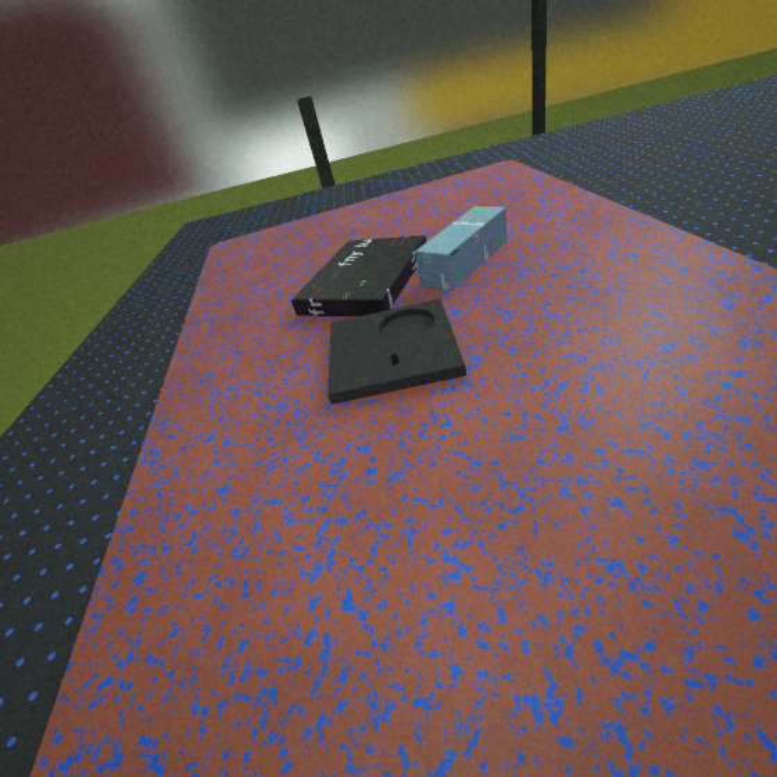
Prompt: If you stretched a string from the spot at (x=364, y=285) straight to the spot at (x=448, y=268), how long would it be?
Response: about 7.0 centimetres

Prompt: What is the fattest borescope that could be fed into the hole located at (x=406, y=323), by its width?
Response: about 4.1 centimetres

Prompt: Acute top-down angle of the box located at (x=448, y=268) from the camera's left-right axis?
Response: about 52 deg

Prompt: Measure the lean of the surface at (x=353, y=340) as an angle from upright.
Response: about 90 deg

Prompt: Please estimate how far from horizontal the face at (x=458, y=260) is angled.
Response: about 90 deg

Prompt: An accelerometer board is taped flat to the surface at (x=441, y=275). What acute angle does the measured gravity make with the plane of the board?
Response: about 0 deg

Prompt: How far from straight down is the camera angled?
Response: about 52 deg

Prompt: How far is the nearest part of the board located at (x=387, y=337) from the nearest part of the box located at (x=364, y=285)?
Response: about 0.5 centimetres

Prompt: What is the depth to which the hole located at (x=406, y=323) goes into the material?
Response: about 0.6 centimetres

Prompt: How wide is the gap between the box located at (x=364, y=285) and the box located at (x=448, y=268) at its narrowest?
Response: about 1.5 centimetres

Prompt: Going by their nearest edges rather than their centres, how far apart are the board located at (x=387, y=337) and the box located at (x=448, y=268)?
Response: about 2.5 centimetres

